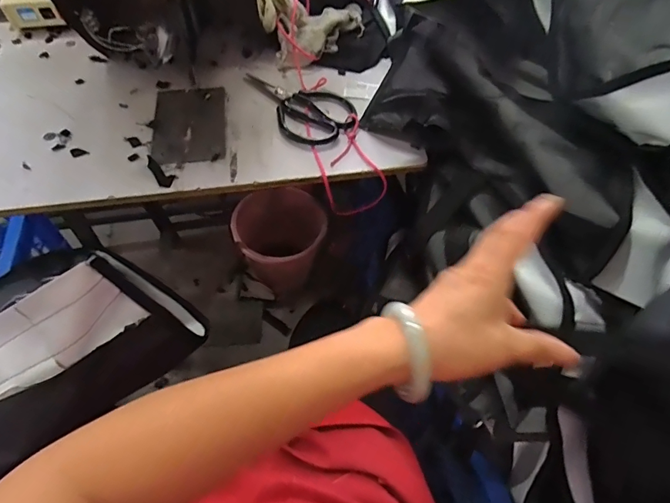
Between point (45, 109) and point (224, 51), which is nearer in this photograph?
point (45, 109)

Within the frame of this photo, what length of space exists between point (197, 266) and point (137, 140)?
0.645 meters

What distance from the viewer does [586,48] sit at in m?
0.448

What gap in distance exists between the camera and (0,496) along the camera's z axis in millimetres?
236

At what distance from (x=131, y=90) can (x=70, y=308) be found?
0.358 meters

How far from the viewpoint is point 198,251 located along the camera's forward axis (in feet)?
3.770

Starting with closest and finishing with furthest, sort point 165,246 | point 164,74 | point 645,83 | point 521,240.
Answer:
point 521,240 → point 645,83 → point 164,74 → point 165,246

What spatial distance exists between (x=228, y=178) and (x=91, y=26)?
0.328 m

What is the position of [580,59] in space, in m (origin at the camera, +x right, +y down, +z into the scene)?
(0.262, -0.204, 0.457)

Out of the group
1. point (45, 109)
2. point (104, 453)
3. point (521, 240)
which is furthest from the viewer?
point (45, 109)

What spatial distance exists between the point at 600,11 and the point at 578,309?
297mm

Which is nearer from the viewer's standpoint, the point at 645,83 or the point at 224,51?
the point at 645,83

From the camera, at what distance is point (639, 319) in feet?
1.132

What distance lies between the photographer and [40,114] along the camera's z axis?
0.555m

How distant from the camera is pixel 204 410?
0.275 meters

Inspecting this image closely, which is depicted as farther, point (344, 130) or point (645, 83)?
point (344, 130)

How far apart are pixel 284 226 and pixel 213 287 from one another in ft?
0.864

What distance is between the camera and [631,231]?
1.365 feet

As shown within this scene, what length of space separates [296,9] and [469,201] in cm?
38.4

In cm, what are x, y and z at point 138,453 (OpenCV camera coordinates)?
(-11.8, 12.1, 25.7)

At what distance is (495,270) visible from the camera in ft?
0.995

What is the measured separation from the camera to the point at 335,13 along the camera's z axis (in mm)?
654

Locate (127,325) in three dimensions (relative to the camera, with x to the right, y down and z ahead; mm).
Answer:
(-204, 73, 422)
